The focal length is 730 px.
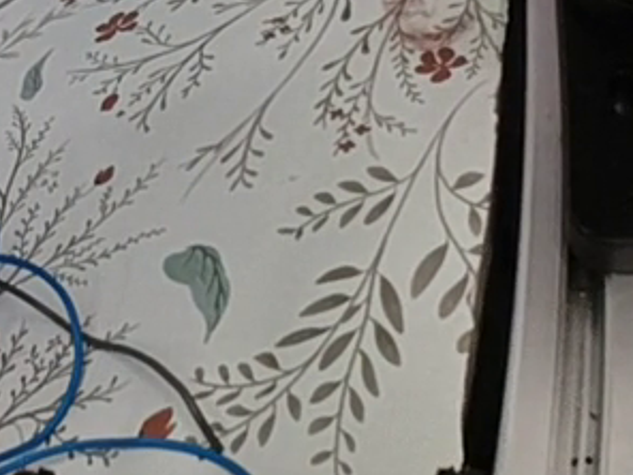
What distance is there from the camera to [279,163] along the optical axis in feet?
0.614

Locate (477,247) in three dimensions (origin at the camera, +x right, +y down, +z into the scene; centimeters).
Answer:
(3.5, 0.2, 15.5)

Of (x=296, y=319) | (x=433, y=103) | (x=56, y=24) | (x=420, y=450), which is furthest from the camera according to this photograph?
(x=56, y=24)

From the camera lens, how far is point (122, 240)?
0.595 ft

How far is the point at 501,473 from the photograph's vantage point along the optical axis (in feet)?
0.397

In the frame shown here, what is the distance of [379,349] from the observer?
0.473 ft

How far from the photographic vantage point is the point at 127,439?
0.468 ft

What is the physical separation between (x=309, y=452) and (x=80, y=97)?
0.153 metres

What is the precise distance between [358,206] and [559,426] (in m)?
0.071

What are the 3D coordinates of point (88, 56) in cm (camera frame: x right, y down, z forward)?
(-8.2, -6.5, 24.8)

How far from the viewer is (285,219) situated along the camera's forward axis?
0.570 feet

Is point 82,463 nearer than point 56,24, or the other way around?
point 82,463

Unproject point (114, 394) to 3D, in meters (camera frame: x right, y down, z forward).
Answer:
(-0.042, 0.034, 0.150)

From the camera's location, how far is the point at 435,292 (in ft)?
0.494

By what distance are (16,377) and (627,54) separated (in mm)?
169

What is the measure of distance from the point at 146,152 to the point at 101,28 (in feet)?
0.280

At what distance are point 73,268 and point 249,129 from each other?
0.201ft

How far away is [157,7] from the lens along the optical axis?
0.261m

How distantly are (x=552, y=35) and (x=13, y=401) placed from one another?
170 millimetres

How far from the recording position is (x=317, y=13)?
0.232 m

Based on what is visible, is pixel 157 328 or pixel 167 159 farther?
pixel 167 159

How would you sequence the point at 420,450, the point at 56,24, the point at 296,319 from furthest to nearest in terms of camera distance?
the point at 56,24 > the point at 296,319 > the point at 420,450
